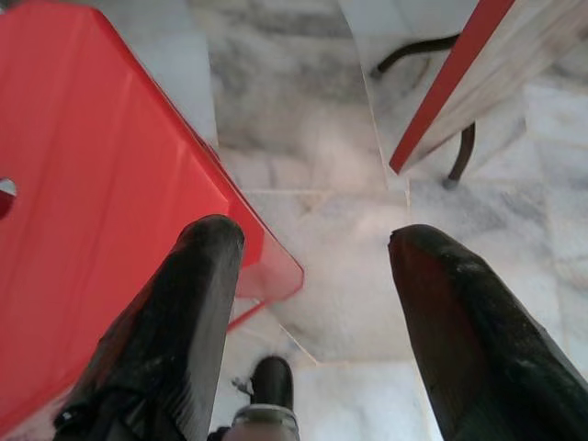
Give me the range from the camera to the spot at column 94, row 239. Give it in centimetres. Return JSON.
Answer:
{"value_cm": 24.6}
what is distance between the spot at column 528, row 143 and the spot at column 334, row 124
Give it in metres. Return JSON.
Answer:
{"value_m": 0.393}
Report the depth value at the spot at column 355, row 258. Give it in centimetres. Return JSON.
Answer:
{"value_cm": 68.8}
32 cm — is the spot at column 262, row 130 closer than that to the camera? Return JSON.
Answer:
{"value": false}
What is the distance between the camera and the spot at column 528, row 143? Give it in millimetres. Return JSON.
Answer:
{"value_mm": 746}
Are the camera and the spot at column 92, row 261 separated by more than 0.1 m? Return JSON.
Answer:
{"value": true}
